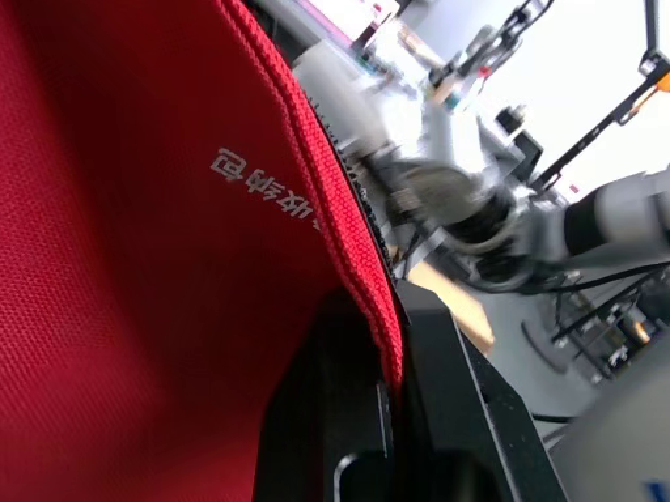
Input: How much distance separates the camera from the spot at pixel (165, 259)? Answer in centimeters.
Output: It's 9.8 centimeters away.
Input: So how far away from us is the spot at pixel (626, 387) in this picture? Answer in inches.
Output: 11.8 inches from the camera.
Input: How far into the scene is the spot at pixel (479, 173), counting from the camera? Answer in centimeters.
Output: 32.9 centimeters from the camera.
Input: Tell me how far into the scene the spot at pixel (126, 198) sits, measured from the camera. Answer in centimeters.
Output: I'd say 9.6 centimeters.
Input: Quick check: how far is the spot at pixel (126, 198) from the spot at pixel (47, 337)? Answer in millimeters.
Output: Close to 30 millimeters.
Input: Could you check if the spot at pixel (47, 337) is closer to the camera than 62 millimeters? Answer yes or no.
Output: no
